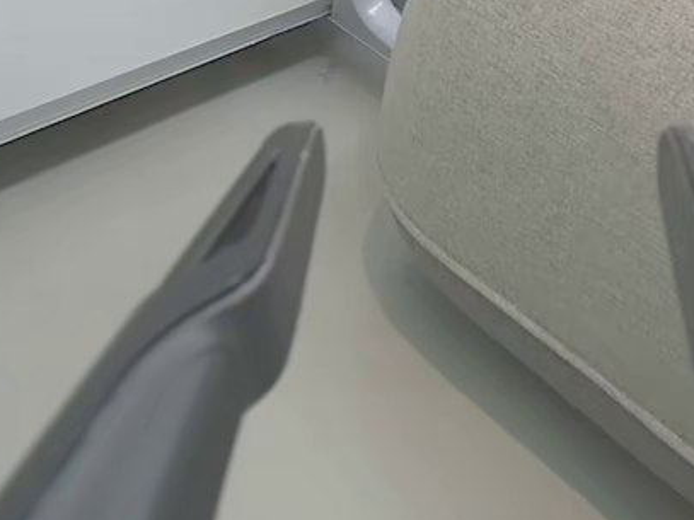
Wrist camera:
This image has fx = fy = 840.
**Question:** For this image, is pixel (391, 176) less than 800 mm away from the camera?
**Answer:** Yes

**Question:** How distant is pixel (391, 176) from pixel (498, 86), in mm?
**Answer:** Approximately 124 mm.

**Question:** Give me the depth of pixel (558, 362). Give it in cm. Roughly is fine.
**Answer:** About 47 cm.

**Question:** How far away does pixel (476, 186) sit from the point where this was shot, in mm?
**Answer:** I'd estimate 439 mm.

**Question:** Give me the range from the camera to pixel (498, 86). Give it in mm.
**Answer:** Depth: 396 mm.

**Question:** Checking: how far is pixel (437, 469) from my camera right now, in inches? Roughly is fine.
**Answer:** Looks like 21 in.

